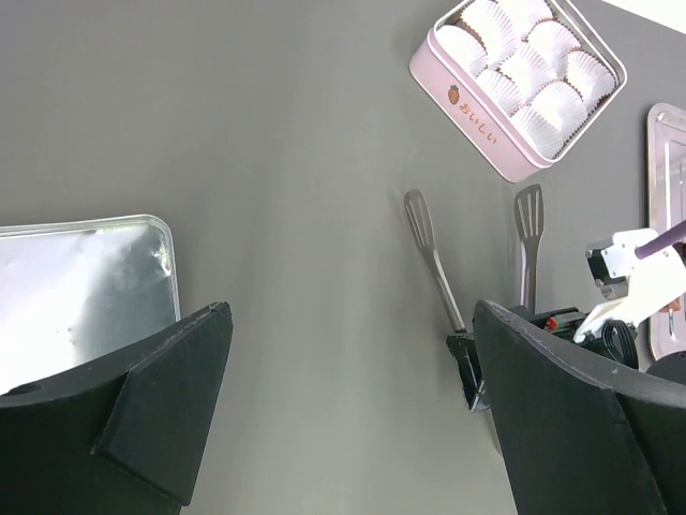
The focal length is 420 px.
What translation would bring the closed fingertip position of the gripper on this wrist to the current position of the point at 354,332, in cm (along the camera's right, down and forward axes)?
(0.4, 4.7, 22.7)

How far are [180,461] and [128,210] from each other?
0.288 m

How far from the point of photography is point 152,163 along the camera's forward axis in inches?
13.99

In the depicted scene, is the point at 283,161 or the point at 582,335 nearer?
the point at 582,335

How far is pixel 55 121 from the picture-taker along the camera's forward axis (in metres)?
0.340

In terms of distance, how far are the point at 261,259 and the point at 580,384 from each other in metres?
0.312

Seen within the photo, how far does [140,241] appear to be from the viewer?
34.0 cm

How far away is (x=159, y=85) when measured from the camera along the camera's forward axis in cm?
37.0

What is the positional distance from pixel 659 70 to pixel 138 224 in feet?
2.228

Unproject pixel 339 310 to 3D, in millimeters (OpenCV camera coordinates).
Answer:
(-8, 47, 376)

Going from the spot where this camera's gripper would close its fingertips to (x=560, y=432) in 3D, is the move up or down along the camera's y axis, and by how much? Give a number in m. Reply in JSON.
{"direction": "down", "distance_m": 0.017}

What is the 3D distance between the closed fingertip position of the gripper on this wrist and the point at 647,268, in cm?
22.1

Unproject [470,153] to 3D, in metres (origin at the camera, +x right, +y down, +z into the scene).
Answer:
(0.131, -0.112, 0.450)

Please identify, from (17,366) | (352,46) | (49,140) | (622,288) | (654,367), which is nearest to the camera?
(654,367)

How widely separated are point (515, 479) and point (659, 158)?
58.3 cm

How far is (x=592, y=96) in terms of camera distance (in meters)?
0.466

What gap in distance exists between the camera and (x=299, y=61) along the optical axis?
414 millimetres

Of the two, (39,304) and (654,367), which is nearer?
(654,367)

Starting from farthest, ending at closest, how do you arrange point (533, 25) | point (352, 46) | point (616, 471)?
point (533, 25) > point (352, 46) > point (616, 471)

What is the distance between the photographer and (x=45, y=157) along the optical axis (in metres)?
0.334

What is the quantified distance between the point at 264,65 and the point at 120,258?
8.75 inches

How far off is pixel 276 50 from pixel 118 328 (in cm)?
29.3

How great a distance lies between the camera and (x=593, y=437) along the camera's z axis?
0.245 feet

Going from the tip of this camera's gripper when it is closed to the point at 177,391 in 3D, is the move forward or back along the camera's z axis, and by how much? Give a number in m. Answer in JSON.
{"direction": "back", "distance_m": 0.044}

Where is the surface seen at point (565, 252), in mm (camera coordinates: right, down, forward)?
(241, -6, 462)

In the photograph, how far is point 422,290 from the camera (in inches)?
15.89

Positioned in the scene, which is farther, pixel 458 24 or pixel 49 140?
pixel 458 24
